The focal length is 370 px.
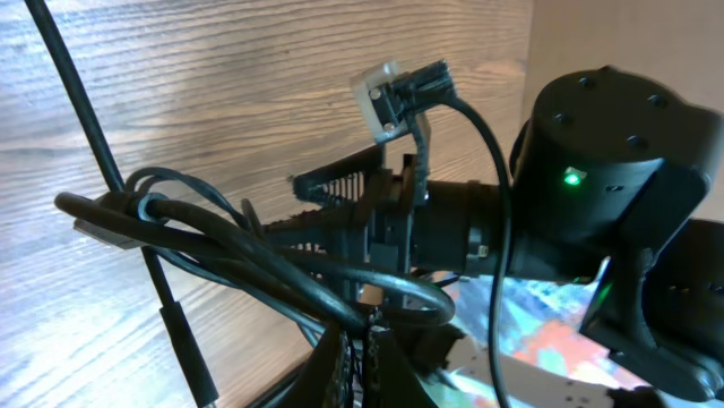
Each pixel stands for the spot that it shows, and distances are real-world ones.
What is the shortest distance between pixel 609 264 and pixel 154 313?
37.5 cm

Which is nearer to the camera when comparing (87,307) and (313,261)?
(313,261)

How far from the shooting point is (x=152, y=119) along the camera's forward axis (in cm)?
30.9

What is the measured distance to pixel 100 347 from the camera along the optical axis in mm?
324

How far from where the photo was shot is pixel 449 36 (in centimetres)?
60.1

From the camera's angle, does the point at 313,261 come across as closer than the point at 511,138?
Yes

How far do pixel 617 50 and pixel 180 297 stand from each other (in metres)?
0.887

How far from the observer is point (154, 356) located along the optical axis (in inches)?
14.31

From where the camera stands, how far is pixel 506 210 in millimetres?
200

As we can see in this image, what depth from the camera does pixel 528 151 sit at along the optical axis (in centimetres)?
16.7

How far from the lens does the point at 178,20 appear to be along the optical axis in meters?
0.305

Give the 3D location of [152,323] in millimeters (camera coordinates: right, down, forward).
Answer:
(-205, 115, 353)

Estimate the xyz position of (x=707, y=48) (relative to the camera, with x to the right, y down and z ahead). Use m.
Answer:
(0.614, -0.278, 0.651)

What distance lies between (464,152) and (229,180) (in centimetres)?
50.2

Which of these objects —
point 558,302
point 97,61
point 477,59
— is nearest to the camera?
point 97,61

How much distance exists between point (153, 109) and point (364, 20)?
0.908 feet

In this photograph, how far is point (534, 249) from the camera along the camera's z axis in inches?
7.95
